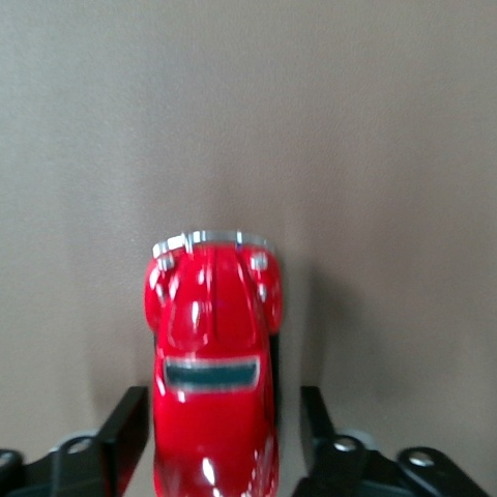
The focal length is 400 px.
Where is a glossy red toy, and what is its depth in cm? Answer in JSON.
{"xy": [211, 287], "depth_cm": 12.6}
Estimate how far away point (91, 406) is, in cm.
15.2
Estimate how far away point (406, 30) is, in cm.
13.8
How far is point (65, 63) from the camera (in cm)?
13.8
